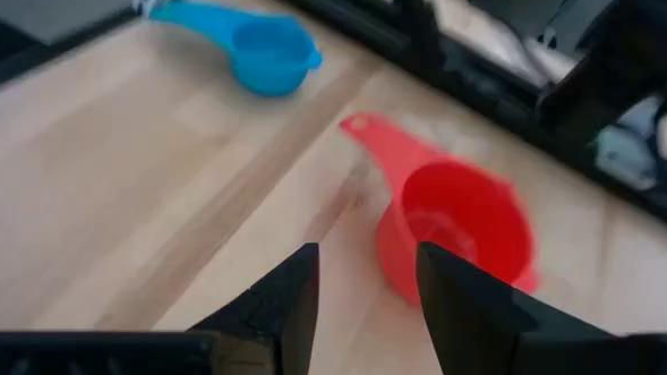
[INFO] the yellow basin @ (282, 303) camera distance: Not visible.
[INFO] measured distance the spot at pixel (275, 23) to the red cup @ (454, 232): 21.2 cm.
[INFO] the spot at pixel (179, 74) camera distance: 28.6 cm.
[INFO] distance the spot at pixel (244, 316) to the spot at pixel (48, 25): 32.9 cm.
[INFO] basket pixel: Basket not found.
